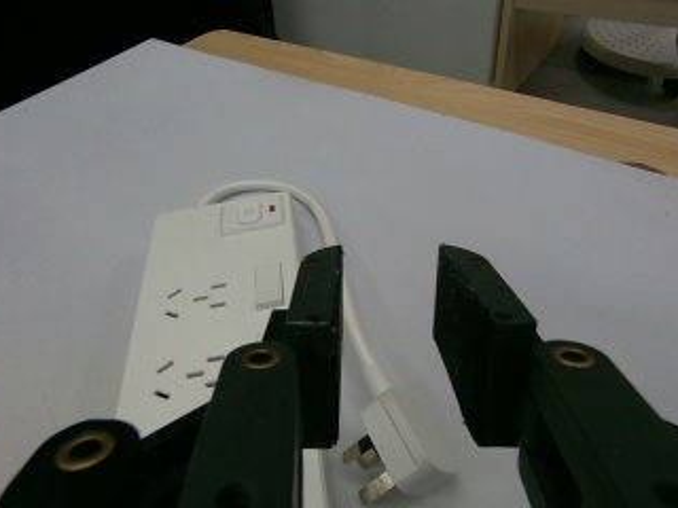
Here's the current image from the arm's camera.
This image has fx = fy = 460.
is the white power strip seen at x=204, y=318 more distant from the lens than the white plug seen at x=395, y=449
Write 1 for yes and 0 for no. 1
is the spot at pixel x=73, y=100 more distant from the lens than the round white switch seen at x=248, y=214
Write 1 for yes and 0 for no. 1
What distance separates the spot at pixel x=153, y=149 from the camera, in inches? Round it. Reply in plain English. The camera sees the spot at pixel x=153, y=149 at a depth of 15 in.
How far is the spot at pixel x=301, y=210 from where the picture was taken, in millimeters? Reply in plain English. The spot at pixel x=301, y=210 has a depth from the camera of 311 mm.
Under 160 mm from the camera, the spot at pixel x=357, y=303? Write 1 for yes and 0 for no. 0
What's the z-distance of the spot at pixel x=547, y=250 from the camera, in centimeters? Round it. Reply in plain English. The distance from the camera to the spot at pixel x=547, y=250 is 26 cm.
